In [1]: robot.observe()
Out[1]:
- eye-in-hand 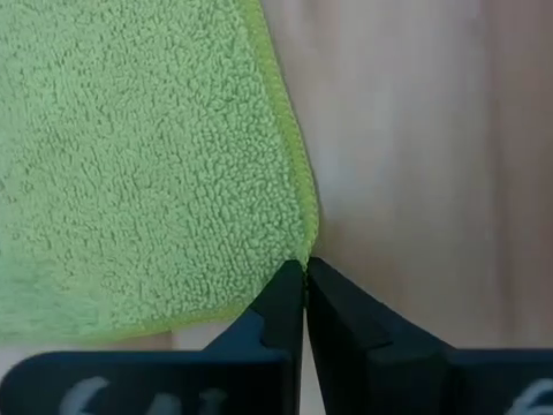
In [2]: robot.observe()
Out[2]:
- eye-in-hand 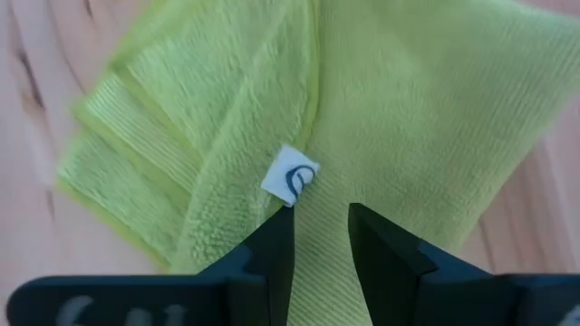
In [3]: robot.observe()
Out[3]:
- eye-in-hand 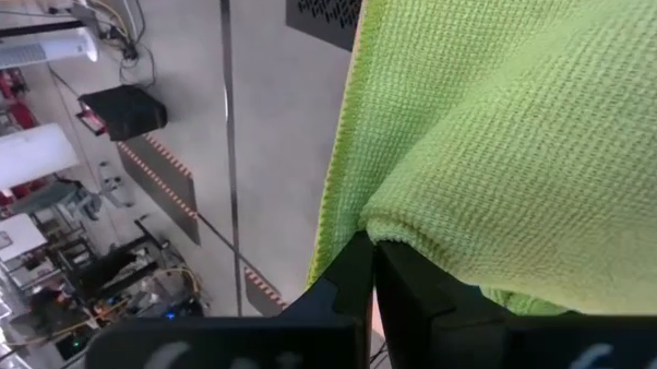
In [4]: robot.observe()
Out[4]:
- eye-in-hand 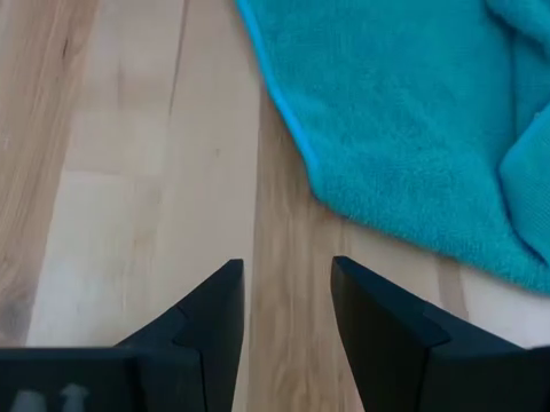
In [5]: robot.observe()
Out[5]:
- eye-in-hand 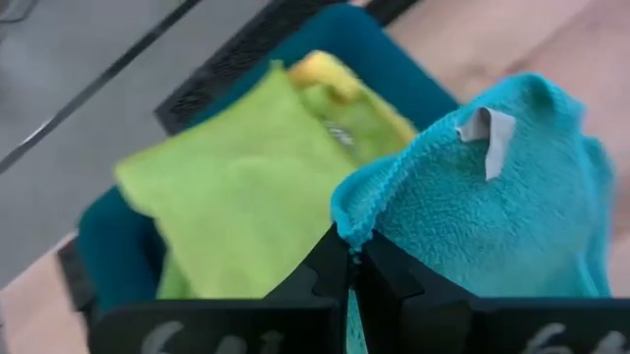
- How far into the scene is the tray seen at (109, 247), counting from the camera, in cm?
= 25.1
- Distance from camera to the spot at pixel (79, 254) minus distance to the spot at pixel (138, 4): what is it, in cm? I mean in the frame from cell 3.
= 280.5
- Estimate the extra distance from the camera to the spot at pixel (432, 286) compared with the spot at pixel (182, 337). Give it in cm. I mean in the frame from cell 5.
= 2.6
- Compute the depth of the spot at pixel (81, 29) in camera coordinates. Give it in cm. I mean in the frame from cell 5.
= 171.7
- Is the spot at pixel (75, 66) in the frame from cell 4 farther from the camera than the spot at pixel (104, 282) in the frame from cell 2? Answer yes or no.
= Yes
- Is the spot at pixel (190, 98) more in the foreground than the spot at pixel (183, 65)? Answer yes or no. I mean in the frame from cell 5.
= Yes
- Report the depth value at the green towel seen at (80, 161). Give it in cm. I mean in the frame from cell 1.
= 11.4
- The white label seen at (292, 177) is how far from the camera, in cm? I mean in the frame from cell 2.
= 12.0
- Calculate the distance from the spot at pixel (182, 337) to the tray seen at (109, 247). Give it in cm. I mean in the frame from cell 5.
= 26.4
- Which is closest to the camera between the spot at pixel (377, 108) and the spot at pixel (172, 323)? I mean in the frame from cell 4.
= spot at pixel (172, 323)
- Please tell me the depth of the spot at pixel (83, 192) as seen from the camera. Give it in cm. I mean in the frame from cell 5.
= 144.8
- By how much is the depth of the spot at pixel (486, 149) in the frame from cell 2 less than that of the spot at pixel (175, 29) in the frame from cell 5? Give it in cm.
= 142.2
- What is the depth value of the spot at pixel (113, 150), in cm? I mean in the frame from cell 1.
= 11.2
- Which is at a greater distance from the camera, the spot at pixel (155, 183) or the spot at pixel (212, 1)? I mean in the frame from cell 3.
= spot at pixel (155, 183)
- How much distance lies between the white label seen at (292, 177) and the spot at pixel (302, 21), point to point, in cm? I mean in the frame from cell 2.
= 6.5
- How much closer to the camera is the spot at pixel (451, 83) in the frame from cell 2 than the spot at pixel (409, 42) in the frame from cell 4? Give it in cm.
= 10.4
